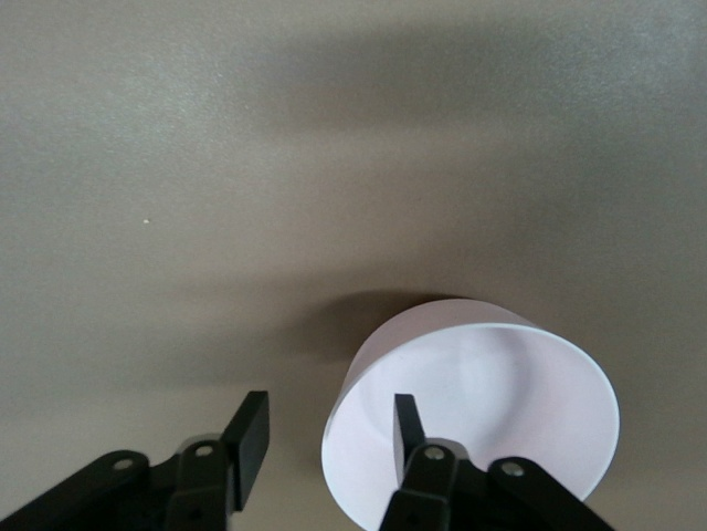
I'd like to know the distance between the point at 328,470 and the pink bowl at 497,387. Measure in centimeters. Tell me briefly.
The distance from the point at 328,470 to the pink bowl at 497,387 is 9.2 cm.
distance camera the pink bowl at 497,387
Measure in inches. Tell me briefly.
The estimated depth of the pink bowl at 497,387 from the camera is 8.1 in.
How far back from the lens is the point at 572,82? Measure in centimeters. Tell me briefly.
In camera coordinates, the point at 572,82 has a depth of 16.0 cm.
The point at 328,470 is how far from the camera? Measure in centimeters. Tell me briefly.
Looking through the camera, the point at 328,470 is about 16.2 cm away.
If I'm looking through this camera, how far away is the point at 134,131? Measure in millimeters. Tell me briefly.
The point at 134,131 appears at a camera distance of 160 mm.
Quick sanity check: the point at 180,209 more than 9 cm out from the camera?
yes
